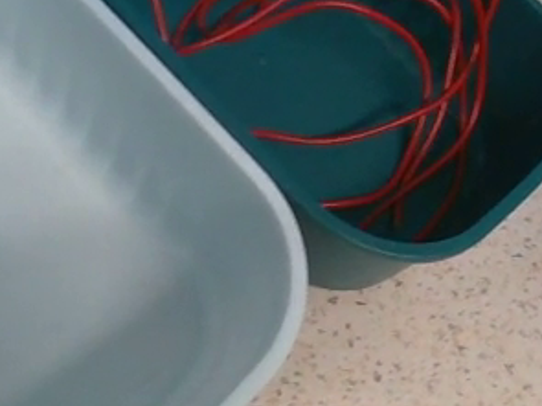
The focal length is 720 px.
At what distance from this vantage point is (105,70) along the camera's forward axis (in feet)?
0.815

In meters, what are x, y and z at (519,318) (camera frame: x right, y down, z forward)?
(0.107, 0.050, 0.314)

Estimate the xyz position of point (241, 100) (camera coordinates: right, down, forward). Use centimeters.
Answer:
(-1.3, -4.6, 31.8)

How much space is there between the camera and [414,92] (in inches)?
13.85

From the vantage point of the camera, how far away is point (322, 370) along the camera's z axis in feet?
0.899

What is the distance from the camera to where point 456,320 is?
304mm

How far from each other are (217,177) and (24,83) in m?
0.100

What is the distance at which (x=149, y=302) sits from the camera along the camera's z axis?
26.2cm

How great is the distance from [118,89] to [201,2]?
0.333ft

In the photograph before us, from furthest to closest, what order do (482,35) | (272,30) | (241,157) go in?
(272,30) > (482,35) > (241,157)

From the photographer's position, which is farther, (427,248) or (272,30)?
(272,30)

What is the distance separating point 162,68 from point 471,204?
0.150 m

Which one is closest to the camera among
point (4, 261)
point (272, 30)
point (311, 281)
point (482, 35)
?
point (4, 261)

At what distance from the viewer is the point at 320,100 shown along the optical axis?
13.07 inches

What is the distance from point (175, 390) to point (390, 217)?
12.3 centimetres

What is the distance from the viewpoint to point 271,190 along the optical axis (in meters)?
0.226

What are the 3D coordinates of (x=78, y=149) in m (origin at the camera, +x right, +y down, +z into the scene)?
(-0.076, -0.021, 0.277)

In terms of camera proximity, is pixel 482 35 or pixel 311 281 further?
pixel 482 35

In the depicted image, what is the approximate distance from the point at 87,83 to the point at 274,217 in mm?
92

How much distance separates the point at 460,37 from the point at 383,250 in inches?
5.72

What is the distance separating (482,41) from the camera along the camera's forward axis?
322mm

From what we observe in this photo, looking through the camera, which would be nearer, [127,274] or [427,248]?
[427,248]

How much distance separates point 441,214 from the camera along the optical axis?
318 millimetres
